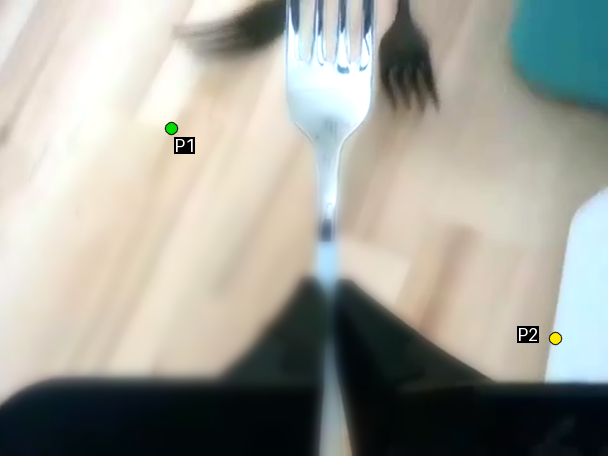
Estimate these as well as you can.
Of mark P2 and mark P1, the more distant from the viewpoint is mark P1.
